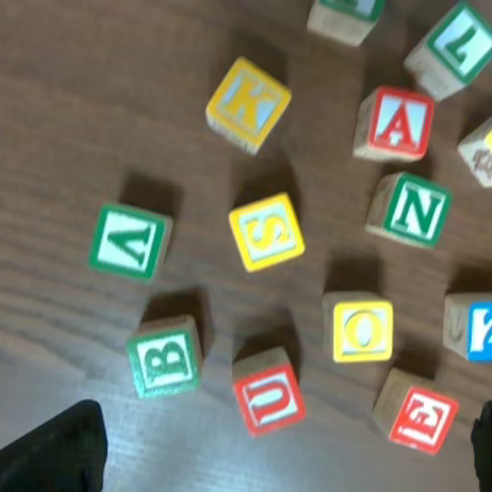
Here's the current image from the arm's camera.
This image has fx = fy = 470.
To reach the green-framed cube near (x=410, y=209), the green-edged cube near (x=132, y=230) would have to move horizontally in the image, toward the right.
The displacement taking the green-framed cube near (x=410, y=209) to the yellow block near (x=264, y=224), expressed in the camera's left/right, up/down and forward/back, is 0.071 m to the left, 0.008 m down and 0.007 m back.
